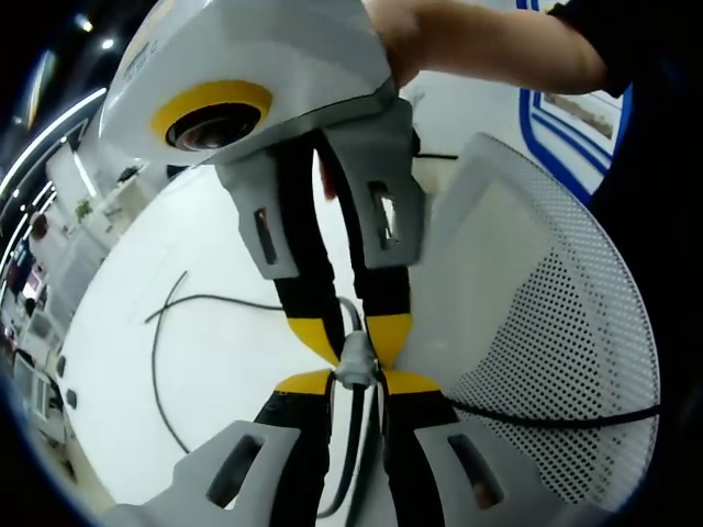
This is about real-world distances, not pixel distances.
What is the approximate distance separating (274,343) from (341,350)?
21.6 cm

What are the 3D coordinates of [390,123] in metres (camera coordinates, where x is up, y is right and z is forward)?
(0.045, 0.011, 0.064)

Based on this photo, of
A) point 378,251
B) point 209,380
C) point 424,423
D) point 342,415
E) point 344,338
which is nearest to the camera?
point 424,423

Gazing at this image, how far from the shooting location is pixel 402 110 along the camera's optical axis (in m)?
0.061

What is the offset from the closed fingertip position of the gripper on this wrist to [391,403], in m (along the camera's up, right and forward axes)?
(0.007, 0.010, -0.040)

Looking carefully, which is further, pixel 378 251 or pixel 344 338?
pixel 344 338

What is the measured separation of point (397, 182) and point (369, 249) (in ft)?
0.087

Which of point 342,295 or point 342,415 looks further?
point 342,295

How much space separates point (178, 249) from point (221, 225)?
142mm

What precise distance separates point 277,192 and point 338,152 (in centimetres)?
3.2

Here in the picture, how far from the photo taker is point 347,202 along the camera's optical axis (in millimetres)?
86

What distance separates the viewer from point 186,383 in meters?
0.254

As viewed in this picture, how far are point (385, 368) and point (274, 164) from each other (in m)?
0.111

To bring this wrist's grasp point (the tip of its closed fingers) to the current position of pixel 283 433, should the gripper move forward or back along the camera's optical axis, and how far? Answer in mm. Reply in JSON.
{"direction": "back", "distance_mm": 63}

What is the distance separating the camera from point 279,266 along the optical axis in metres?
0.100

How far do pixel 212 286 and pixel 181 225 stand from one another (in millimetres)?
358

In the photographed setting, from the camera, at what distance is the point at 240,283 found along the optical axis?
0.376 meters

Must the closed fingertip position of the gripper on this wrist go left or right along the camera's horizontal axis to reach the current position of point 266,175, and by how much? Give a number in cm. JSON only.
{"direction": "left", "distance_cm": 3.9}

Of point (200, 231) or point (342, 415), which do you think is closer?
point (342, 415)

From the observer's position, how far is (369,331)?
0.337ft

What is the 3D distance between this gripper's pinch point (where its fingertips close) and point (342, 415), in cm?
16.1

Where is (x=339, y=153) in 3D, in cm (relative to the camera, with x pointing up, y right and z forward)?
(3.7, -0.5, 7.1)

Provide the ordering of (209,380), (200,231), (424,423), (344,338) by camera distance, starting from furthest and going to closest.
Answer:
(200,231), (209,380), (344,338), (424,423)

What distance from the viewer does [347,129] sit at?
66 mm

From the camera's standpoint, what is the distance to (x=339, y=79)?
38 millimetres

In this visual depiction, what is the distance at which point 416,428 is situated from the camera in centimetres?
5.8

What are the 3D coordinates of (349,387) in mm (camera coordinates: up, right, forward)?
(-64, -3, 110)
